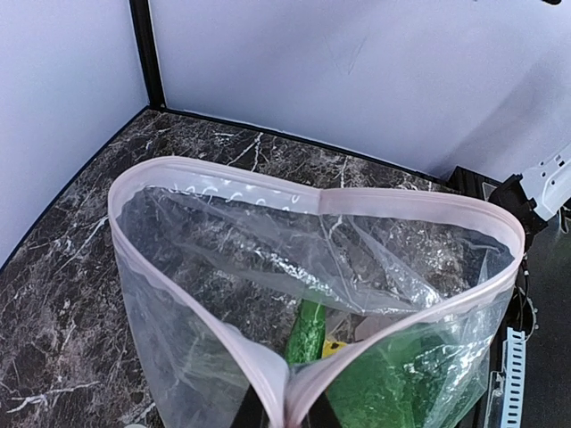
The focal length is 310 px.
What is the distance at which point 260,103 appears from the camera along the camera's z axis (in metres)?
0.64

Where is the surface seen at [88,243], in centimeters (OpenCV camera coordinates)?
(-29.7, 4.5, 41.7)

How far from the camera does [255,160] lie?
21.39 inches

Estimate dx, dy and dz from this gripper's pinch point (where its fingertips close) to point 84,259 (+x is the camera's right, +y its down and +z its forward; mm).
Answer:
(-298, 13, 308)

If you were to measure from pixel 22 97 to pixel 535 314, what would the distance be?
916 mm

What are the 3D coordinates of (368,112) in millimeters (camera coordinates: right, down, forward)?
(178, -203, 567)

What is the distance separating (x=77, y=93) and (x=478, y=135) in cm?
78.6

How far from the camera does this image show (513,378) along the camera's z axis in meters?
0.30

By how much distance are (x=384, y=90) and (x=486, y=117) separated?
20.8 cm

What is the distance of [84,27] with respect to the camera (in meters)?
0.42

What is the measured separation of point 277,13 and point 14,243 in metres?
0.64

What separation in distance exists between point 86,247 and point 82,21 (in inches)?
16.31

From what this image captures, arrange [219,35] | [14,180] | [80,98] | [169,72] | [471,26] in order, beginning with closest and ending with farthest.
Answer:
1. [471,26]
2. [14,180]
3. [80,98]
4. [219,35]
5. [169,72]

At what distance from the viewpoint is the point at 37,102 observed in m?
0.39

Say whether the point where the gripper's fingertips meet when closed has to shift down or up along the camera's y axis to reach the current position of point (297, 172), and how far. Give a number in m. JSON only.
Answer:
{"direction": "up", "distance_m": 0.128}

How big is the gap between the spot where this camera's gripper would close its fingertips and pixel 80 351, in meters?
0.36

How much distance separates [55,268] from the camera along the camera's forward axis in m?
0.39

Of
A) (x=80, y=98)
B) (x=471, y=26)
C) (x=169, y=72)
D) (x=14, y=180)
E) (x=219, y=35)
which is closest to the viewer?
(x=471, y=26)

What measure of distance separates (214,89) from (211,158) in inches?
8.16

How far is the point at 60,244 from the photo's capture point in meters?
0.41

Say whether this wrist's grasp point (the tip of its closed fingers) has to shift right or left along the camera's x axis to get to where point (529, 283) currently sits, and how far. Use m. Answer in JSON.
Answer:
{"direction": "right", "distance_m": 0.427}

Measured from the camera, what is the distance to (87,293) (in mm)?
367

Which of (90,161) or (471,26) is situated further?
(90,161)

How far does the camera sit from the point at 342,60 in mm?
503

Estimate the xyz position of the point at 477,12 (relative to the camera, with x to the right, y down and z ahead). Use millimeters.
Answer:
(320, -326, 342)

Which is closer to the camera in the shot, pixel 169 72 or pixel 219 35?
pixel 219 35

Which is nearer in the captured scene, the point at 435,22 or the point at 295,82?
the point at 435,22
